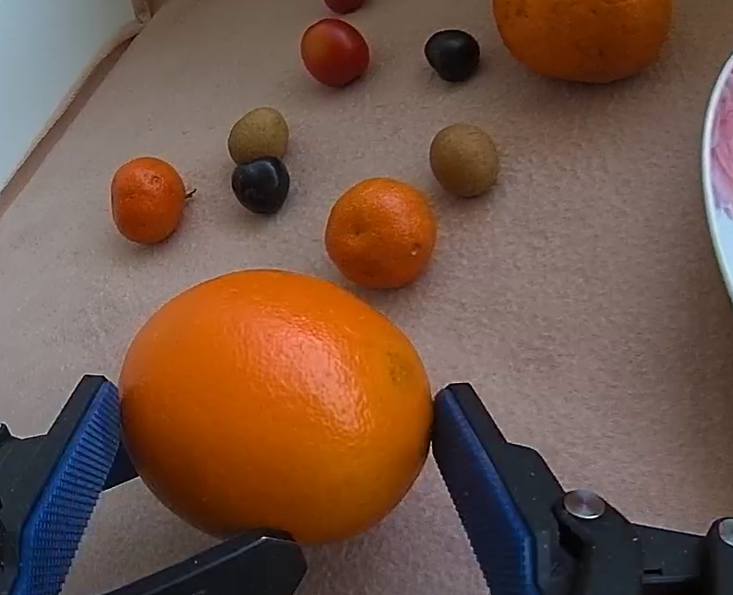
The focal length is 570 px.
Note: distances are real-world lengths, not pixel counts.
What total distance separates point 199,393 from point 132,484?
12.2 centimetres

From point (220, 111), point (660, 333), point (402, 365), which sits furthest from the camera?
point (220, 111)

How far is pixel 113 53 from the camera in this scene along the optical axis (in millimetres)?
383

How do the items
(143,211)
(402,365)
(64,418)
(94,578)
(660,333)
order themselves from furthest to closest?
(143,211) → (94,578) → (660,333) → (402,365) → (64,418)

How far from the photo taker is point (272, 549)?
0.096 meters

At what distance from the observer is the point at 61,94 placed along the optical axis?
36.5cm

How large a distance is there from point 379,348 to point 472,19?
0.677ft

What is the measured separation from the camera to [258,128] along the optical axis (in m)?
0.244

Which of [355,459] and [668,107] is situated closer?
[355,459]

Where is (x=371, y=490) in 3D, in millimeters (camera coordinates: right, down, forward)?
(2, 37, 104)

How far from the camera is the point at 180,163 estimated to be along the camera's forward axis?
0.935 ft

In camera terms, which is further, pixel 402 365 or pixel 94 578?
pixel 94 578

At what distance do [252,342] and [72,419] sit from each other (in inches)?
1.46

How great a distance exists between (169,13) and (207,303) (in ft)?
1.189

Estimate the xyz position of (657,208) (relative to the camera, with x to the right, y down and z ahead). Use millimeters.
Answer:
(100, -27, 174)

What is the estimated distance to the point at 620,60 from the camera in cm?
18.3

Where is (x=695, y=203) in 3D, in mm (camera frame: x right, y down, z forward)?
(113, -28, 169)

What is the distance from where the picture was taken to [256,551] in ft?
0.308

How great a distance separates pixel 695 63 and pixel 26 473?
0.253 m

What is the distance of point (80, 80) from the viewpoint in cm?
37.0

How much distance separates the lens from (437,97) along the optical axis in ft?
0.781

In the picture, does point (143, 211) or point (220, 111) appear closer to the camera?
point (143, 211)

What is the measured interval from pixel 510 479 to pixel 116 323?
0.673ft
